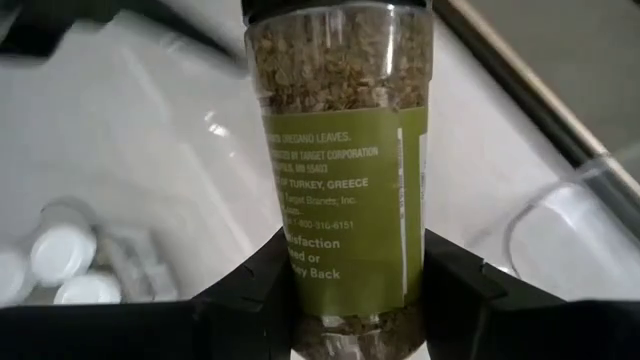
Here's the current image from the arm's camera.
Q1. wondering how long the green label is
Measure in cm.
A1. 4.5

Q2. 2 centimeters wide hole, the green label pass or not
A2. no

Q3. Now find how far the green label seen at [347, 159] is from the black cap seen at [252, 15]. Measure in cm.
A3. 3.6

